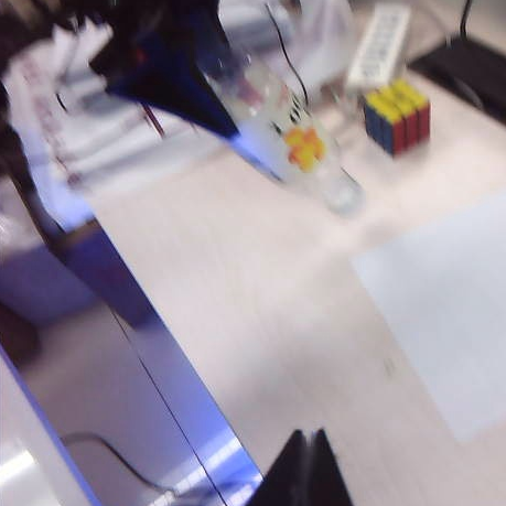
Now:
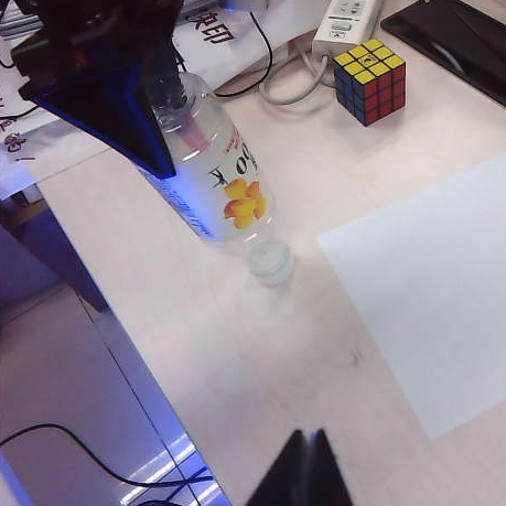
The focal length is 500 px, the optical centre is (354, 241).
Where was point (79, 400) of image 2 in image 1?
[115, 415]
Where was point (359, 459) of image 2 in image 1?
[392, 458]
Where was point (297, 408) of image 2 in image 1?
[333, 410]
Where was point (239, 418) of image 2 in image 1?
[282, 420]
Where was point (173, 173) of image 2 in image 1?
moved
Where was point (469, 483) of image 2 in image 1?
[492, 482]
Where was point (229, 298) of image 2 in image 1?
[272, 312]
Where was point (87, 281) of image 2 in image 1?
[125, 301]
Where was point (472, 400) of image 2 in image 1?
[495, 407]
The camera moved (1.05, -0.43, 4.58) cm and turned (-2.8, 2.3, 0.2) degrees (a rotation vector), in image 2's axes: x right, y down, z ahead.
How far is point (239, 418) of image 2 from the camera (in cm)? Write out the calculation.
Match in image 1: (282, 420)
Lens distortion: small
Without the rotation = (282, 420) rotated by (2.8, -2.3, -0.2) degrees = (263, 394)
Parallax in x = 263 − 239 = 24 px
Pixels from centre = 263 − 354 = -91 px
Depth = (focal length × move right − pixels from centre × move ahead) ÷ parallax = (500 × 1.05 − (-91) × 4.58) ÷ 24 = (525 − (-416.78)) ÷ 24 = 941.78 ÷ 24 = 39.2 cm
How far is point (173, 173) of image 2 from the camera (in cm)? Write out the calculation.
Match in image 1: it moved, so can't triangulate
Estimated depth ≈ 30.2 cm
